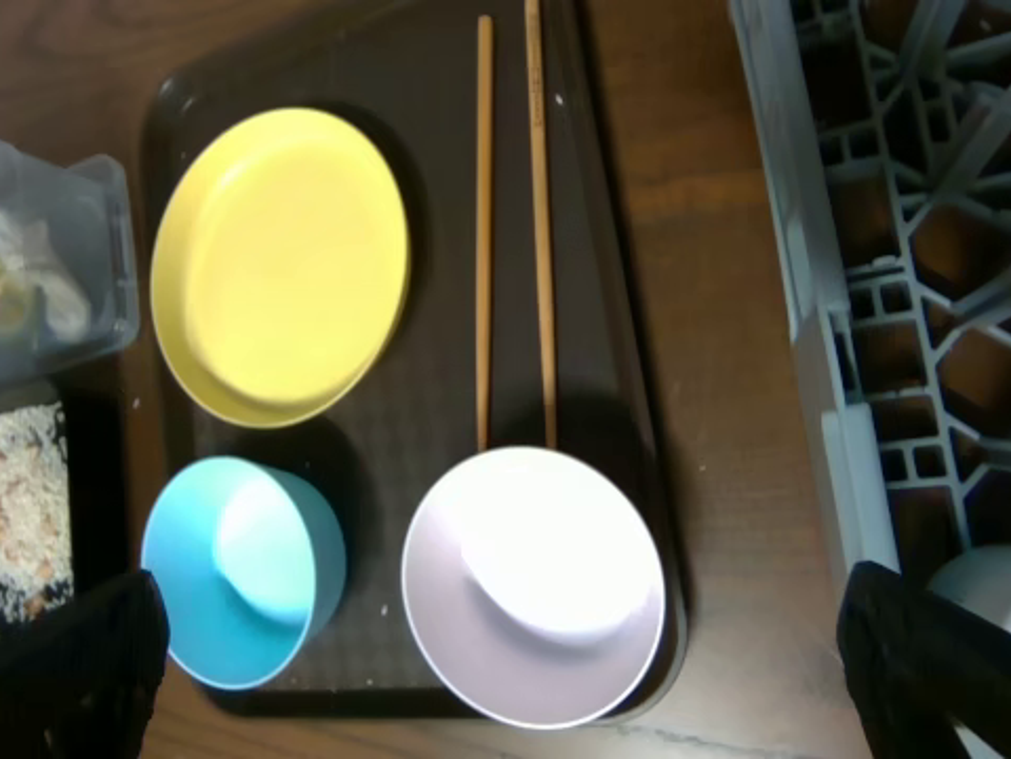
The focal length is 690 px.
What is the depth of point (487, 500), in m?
0.326
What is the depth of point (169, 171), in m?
0.454
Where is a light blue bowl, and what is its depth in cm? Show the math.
Location: (245, 625)
Opposite edges: (212, 459), (279, 670)
Span in pixels = √((279 - 212)² + (670 - 459)²) = 221 px
Real span ≈ 12.1 cm
Distance = focal length × real span / span in pixels = 690 × 12.1 / 221 = 37.8 cm
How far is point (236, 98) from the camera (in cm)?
43.4
